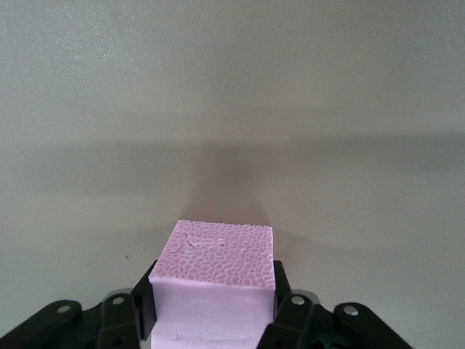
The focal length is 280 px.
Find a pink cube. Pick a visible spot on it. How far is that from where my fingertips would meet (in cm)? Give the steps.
Where the fingertips would meet: pixel (217, 284), depth ≈ 16.4 cm
Pink cube: pixel (216, 280), depth ≈ 12.9 cm
Ahead = object depth - fingertip depth = 12.9 - 16.4 = -3.5 cm
Right of the fingertips ≈ 0.2 cm
Down from the fingertips ≈ -1.5 cm
Total distance = √(ahead² + right² + down²) = √((-3.5)² + 0.2² + (-1.5)²) = 3.8 cm
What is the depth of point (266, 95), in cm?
15.4
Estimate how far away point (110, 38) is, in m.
0.152
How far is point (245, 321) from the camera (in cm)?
13.1
